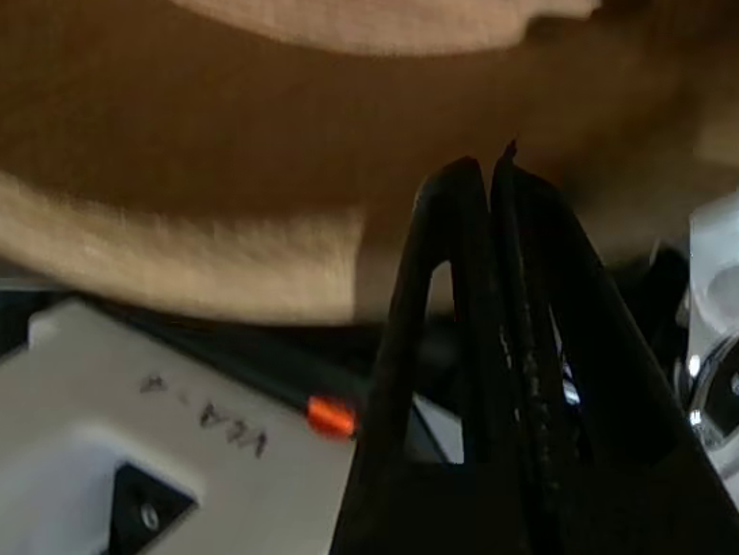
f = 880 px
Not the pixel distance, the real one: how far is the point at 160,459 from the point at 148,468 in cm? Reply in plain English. My estimate is 0.9 cm.
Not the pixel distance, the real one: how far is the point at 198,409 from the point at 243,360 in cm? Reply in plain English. My estimate is 3.4 cm.
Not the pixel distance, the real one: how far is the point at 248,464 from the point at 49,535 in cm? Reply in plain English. My estimate is 11.1 cm.
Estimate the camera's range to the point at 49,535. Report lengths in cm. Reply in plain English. Estimated at 39.1 cm.
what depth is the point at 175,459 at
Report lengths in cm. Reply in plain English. It's 34.0 cm away.
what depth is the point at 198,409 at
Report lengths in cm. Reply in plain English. Its depth is about 36.7 cm.
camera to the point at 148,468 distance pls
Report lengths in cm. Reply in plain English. About 34.7 cm.
